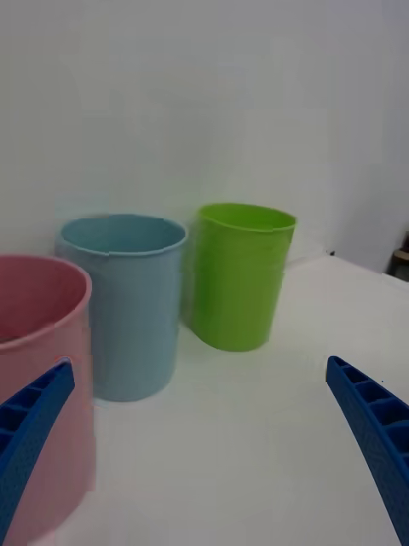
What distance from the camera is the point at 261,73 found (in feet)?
1.933

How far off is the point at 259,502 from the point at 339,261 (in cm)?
84.7

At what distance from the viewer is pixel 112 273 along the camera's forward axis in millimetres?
373

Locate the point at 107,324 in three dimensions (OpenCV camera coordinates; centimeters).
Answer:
(-11.5, 6.0, 40.4)

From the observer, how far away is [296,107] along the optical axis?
0.685 metres

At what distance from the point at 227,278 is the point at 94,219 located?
218mm

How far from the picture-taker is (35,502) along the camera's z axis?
280 millimetres

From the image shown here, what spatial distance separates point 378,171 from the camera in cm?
107.7

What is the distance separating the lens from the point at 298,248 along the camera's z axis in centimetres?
90.1

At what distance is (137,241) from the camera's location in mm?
502

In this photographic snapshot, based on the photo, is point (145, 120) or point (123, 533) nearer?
point (123, 533)

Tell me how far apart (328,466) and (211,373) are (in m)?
0.208

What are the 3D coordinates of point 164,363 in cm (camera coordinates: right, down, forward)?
(-5.6, 12.5, 47.5)

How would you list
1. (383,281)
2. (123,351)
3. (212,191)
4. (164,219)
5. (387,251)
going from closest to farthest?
(123,351)
(164,219)
(212,191)
(383,281)
(387,251)

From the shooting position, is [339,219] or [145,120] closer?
[145,120]

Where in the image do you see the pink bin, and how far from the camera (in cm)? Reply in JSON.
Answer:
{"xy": [64, 444], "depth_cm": 28.6}

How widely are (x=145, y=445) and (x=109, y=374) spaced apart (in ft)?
0.322

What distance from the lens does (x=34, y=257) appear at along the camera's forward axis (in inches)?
13.23
